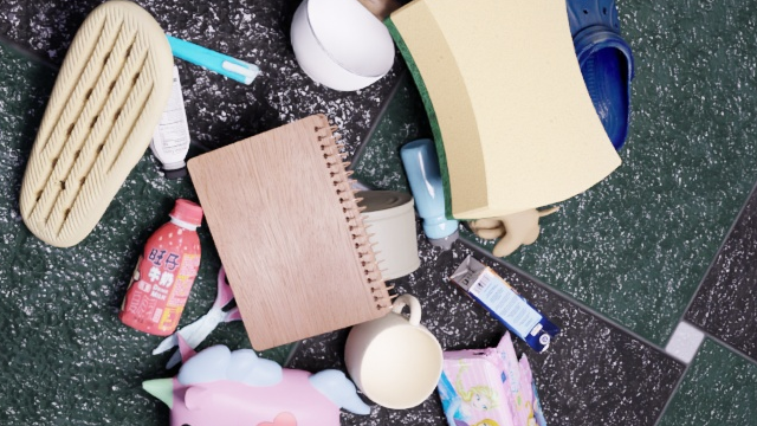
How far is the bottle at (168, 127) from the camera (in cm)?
110.6
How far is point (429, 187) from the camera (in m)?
1.209
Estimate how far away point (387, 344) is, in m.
1.165
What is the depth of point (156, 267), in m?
1.094
